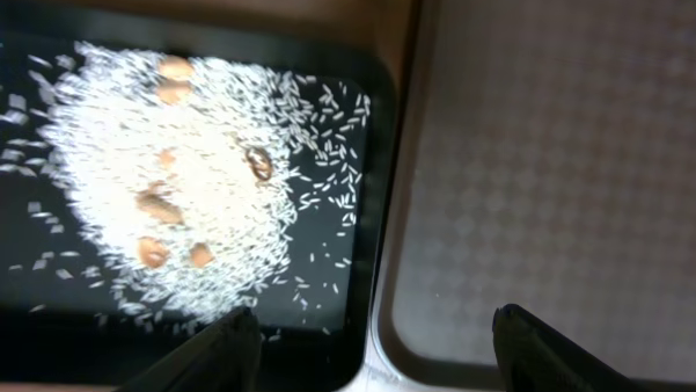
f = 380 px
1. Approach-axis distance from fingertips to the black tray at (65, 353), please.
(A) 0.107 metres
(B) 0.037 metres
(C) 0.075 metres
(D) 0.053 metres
C
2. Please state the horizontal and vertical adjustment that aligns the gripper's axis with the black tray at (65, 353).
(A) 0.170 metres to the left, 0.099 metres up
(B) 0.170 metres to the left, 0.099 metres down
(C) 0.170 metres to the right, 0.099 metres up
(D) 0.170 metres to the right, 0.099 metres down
B
